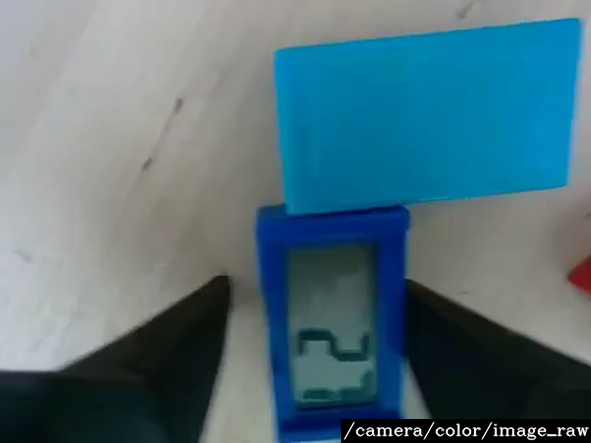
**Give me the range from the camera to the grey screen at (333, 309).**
8.0 cm

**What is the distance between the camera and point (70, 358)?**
9.4 cm

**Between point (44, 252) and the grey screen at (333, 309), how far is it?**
6.4 cm

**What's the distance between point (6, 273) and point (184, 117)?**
5.4 cm

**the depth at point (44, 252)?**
8.5 cm

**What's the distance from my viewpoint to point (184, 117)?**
7.8 cm

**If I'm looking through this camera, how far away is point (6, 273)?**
8.5 cm

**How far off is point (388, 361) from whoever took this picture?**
8.4 cm

